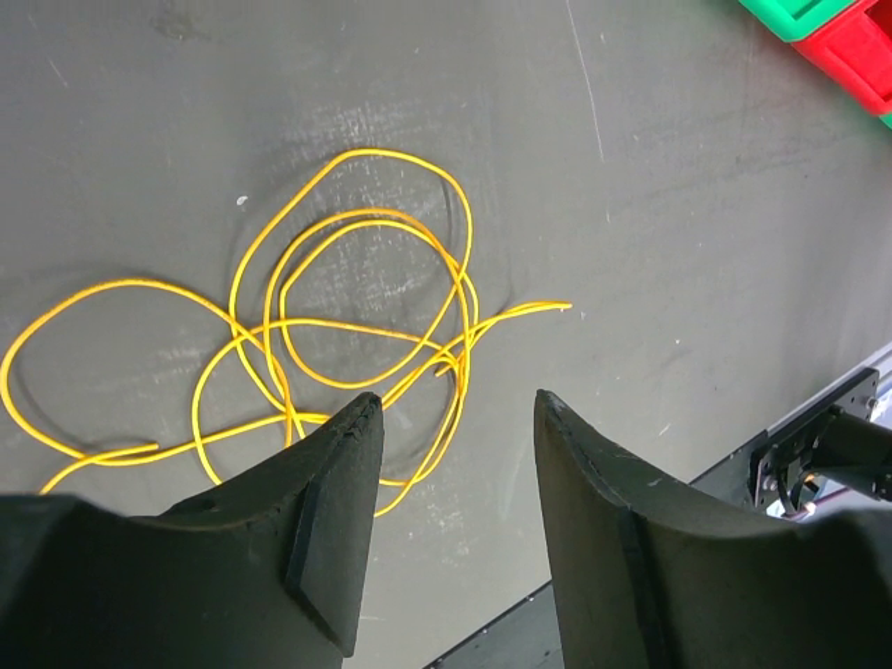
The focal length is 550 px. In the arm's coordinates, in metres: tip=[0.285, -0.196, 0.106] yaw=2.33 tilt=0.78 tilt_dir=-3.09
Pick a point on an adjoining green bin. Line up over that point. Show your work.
Adjoining green bin: pixel (790, 20)
Going straight down, the gripper lands at: (339, 325)
Gap right in the picture ≈ 0.231 m
Gap up in the picture ≈ 0.131 m
Picture right, in the arm's axes = (cos(yaw), sin(yaw)) = (cos(2.33), sin(2.33)) = (-0.688, 0.725)
Picture up, in the arm's axes = (-sin(yaw), cos(yaw)) = (-0.725, -0.688)
Move = gap right × picture right + gap up × picture up = 0.231 × (-0.688, 0.725) + 0.131 × (-0.725, -0.688) = (-0.254, 0.077) m
New position = tip + move = (0.285, -0.196) + (-0.254, 0.077) = (0.031, -0.119) m
Length of the move = √((-0.254)² + 0.077²) = 0.265 m
Lined up before the move (within 0.02 m)? 0.265 ≥ 0.02, so no
